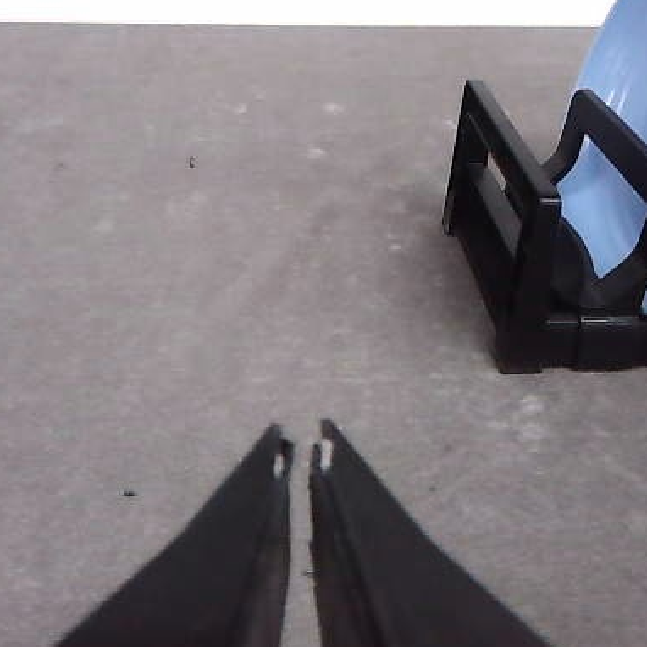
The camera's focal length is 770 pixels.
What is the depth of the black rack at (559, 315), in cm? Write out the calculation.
Real size ≈ 9.5 cm
Edge pixels: (631, 132), (631, 366)
Apparent size = 366 - 132 = 234 px
Depth = focal length · real size / apparent size = 770 · 9.5 / 234 = 31.3 cm
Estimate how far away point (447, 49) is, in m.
0.650
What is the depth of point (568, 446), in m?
0.279
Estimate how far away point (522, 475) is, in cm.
26.7
